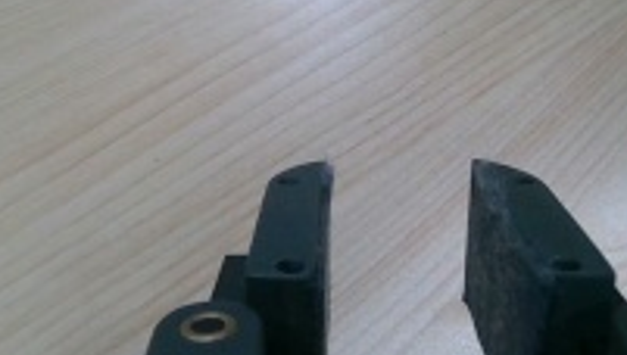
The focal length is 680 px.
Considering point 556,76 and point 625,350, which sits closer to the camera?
point 625,350

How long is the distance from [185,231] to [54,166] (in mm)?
53

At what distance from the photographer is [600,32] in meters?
0.230

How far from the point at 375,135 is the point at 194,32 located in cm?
8.3

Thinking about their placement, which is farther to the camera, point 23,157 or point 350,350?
point 23,157

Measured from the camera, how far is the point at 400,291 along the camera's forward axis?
0.178 meters

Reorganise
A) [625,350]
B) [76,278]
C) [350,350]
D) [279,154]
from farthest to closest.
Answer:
[279,154] > [76,278] > [350,350] > [625,350]

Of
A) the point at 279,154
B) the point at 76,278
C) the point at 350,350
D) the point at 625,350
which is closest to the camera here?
the point at 625,350

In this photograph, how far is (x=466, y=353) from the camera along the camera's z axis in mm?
167

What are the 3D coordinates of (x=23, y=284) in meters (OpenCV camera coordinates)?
(-0.081, 0.030, 0.191)

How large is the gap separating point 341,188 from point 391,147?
0.021 metres

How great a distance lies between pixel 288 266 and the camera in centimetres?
7.9

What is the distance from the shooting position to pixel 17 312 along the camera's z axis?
0.608 ft

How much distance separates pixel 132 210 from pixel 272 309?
0.445ft

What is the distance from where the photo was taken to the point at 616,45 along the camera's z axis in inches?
8.89

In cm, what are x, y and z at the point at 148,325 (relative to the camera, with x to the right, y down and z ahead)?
(-4.3, 3.9, 17.9)

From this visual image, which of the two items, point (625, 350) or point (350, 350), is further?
point (350, 350)

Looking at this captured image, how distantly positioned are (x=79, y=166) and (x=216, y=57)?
6.1 centimetres

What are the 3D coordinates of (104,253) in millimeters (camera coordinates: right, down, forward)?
(-59, 22, 194)

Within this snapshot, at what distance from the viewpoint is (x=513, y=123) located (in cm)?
20.9

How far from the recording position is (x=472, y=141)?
0.677 feet

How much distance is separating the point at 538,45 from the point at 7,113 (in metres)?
0.182

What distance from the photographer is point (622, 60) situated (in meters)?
0.222
